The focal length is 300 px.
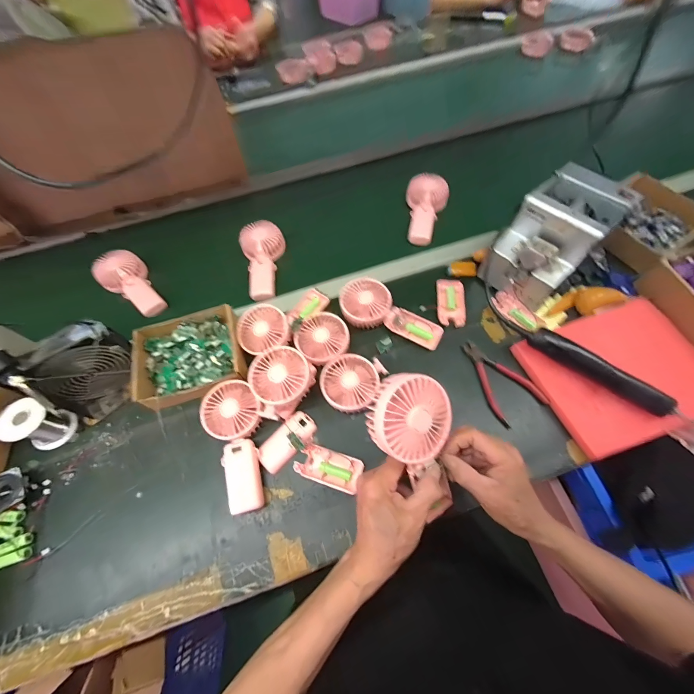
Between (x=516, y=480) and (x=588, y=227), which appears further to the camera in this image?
(x=588, y=227)

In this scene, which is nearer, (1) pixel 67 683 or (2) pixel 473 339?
(2) pixel 473 339

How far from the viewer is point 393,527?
0.295 meters

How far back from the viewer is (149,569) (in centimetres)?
41.4

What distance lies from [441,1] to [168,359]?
1.460 metres

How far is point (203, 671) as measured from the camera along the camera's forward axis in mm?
752

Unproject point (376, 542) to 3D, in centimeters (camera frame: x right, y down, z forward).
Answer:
(2.9, 19.1, 29.9)

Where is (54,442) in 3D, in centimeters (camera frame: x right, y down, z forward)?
(-46.1, 15.1, 48.0)

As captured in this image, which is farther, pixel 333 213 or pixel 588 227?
pixel 333 213

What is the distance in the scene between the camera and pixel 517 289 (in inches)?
20.77

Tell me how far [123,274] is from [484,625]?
0.811m

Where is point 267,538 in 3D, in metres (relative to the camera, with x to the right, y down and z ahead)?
(-0.107, 0.259, 0.413)

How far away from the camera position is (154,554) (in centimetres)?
42.0

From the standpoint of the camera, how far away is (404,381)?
0.305 m

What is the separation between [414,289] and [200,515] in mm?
537

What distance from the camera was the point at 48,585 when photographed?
401 mm

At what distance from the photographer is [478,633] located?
1.201 ft

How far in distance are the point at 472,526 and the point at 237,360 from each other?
416 millimetres

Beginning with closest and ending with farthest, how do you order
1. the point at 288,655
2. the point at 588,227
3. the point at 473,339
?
the point at 288,655 → the point at 588,227 → the point at 473,339

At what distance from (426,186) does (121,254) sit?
0.644 m

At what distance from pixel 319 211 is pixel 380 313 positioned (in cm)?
75.5

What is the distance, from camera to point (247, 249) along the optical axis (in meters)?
0.625

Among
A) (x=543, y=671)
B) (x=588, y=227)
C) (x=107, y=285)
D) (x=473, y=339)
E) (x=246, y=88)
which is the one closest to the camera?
(x=543, y=671)
